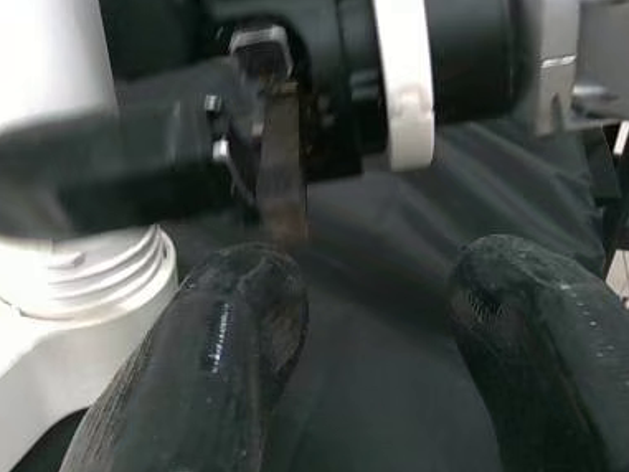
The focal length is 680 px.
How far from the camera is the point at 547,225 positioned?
0.28 meters

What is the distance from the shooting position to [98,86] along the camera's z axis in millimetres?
156

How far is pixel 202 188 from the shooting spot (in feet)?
0.46

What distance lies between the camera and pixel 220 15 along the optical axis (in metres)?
0.14

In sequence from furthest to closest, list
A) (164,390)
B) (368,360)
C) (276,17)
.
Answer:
(368,360), (276,17), (164,390)

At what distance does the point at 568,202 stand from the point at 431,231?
0.224 ft

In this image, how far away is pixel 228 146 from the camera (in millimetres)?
137

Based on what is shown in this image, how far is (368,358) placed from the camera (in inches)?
8.22

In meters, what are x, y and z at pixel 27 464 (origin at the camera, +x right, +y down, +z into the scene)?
(-0.079, 0.063, 0.187)

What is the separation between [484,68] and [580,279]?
0.08 metres

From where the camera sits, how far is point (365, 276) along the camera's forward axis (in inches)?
9.60

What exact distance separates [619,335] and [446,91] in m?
0.09

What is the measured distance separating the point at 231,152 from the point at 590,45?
3.15 inches

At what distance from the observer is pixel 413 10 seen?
0.13 meters

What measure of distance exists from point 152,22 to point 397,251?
0.13m

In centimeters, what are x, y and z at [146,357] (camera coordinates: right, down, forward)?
(-1.7, 1.2, 6.8)

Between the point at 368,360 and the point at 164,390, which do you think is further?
the point at 368,360

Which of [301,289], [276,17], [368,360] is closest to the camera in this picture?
[301,289]

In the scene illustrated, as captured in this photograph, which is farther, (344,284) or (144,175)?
(344,284)

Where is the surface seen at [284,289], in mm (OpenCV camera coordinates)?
(-4, 7, 88)

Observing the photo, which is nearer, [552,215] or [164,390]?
[164,390]

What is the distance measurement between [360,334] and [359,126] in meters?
0.09

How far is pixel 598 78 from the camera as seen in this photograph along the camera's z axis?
14.7 centimetres
